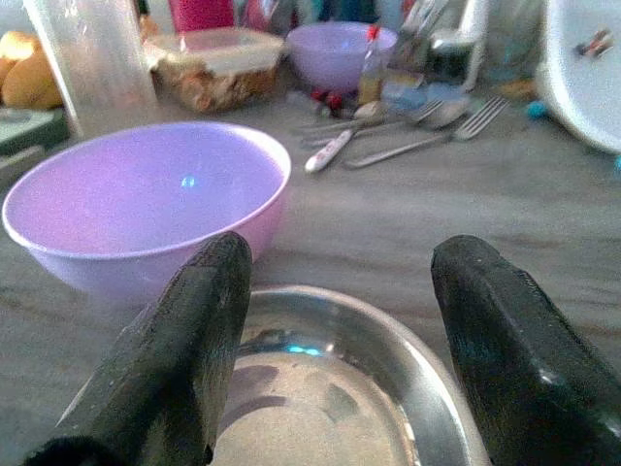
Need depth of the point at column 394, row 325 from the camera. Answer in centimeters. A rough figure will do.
The point at column 394, row 325 sits about 16 cm away.

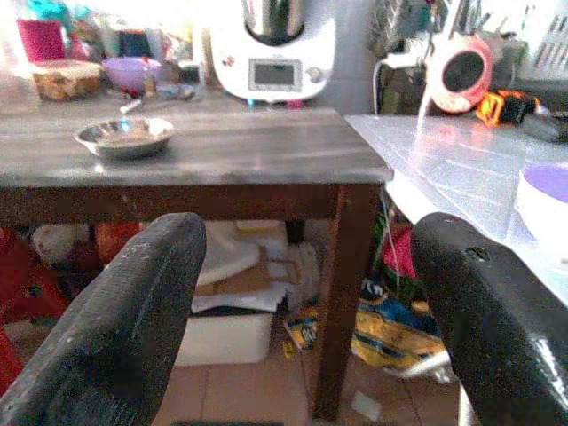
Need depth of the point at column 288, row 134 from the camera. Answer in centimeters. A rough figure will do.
The point at column 288, row 134 sits about 65 cm away.

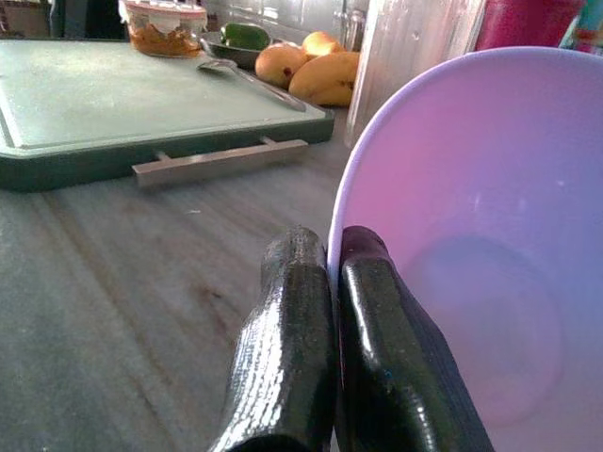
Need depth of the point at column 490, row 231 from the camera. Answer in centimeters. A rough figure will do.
The point at column 490, row 231 sits about 14 cm away.

